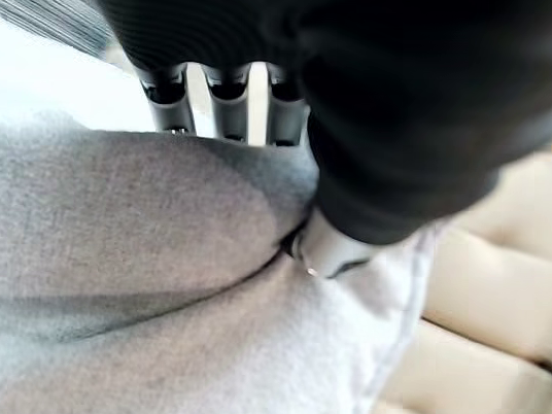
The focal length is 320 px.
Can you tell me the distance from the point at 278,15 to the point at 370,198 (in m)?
0.041

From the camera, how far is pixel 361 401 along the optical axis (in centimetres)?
11.3

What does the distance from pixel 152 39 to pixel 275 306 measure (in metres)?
0.083

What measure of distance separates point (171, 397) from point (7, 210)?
6.6 cm

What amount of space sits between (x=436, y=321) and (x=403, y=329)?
25.42 inches

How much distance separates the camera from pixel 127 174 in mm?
88

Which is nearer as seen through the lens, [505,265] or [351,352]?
[351,352]

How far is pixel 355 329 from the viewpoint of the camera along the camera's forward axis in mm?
115

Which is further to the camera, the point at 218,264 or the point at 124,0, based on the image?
the point at 218,264

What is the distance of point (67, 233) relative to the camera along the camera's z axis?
0.283 feet

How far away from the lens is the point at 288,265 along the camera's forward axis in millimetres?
111

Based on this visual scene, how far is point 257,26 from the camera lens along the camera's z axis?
2.71 inches

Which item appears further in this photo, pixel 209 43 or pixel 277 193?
pixel 277 193

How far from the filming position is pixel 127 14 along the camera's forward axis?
2.74 inches

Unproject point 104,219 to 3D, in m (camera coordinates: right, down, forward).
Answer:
(-0.046, 0.004, 0.088)

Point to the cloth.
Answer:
[146,287]

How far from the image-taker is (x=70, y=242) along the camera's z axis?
86 mm

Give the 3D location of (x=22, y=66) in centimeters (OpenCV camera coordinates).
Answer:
(-10.9, -6.1, 14.2)
